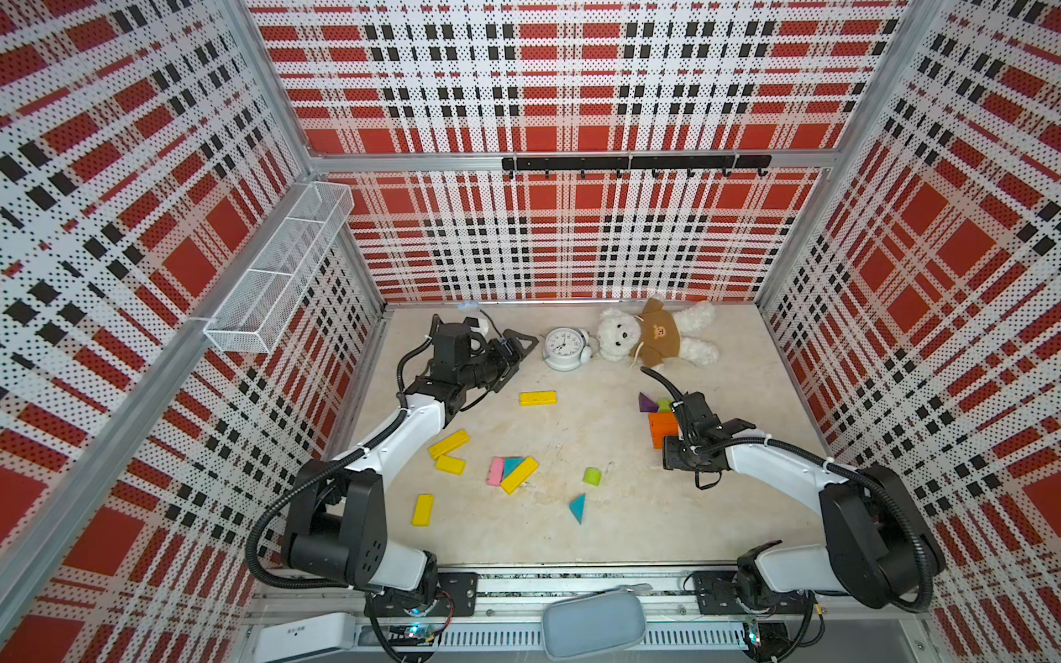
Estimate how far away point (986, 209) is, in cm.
62.5
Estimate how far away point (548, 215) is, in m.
1.057
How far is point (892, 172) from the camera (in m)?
0.796
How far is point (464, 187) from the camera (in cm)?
98.4
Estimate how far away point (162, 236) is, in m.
0.590
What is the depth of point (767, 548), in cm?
65.5
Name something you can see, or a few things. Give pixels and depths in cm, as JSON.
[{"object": "purple triangle block", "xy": [645, 405], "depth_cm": 99.7}, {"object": "grey pouch", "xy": [578, 625], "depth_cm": 69.2}, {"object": "green half-cylinder block", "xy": [593, 477], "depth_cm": 89.5}, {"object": "white box device", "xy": [294, 638], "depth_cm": 65.1}, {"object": "yellow block", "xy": [424, 505], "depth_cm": 85.0}, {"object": "black hook rail", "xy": [727, 163], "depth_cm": 90.6}]
